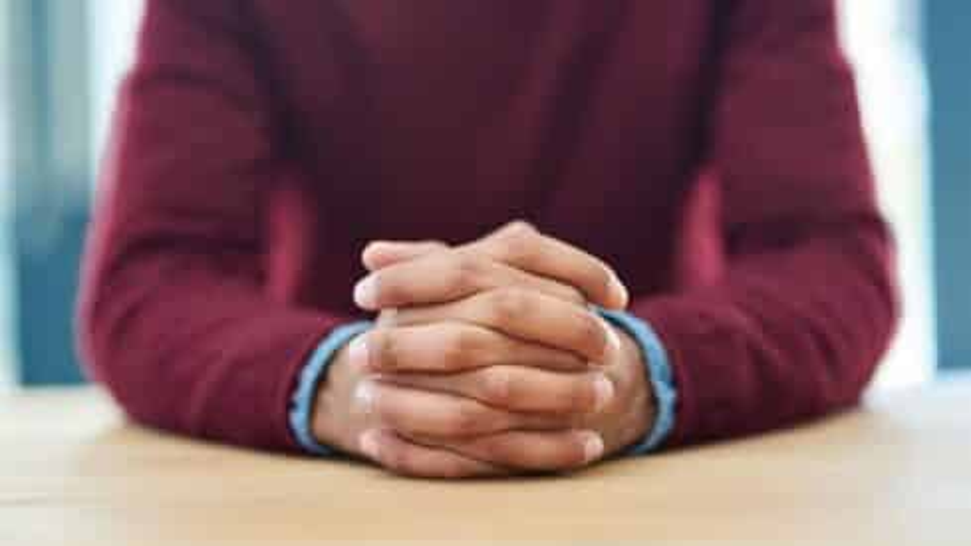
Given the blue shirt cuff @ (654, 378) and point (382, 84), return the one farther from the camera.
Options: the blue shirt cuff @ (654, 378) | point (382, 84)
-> point (382, 84)
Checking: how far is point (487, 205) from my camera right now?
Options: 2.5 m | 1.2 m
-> 1.2 m
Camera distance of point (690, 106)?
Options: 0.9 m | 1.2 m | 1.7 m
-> 1.2 m
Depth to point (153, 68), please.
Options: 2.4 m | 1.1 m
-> 1.1 m
